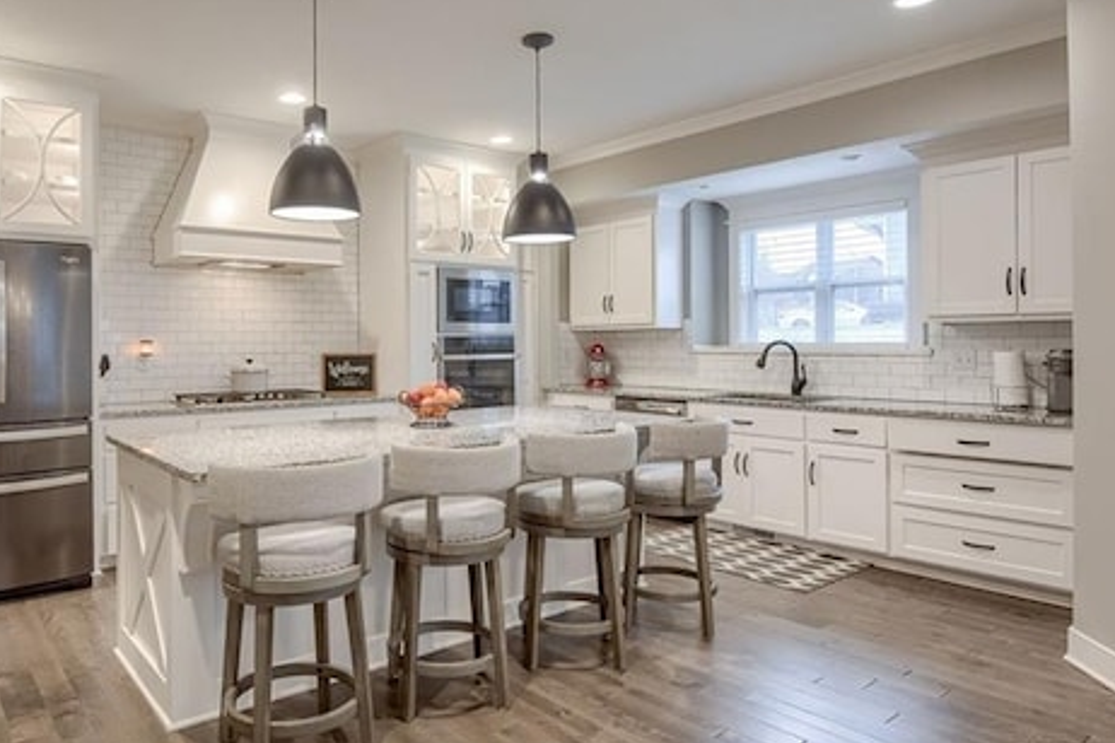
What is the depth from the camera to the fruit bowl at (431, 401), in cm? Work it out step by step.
Edges: (397, 400), (465, 400)
Actual size parallel to the image plane ≈ 28.9 cm
Size in the image = 465 - 397 = 68 px
Focal length ≈ 800 px
Depth = focal length × actual size / size in the image = 800 × 28.9 / 68 = 340.0 cm
